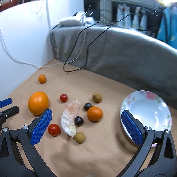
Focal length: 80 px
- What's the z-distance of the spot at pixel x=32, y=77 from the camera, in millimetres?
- 355 millimetres.
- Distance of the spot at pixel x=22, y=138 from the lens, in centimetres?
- It's roughly 4.5 centimetres from the lens.
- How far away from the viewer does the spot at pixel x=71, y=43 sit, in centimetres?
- Maybe 31.4 centimetres.
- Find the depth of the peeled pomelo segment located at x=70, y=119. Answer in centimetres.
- 19.9 centimetres from the camera.
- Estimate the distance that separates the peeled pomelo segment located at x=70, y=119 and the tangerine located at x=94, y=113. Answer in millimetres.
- About 64 millimetres.
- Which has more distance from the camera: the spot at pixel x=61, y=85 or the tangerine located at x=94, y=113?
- The spot at pixel x=61, y=85, I'd say.
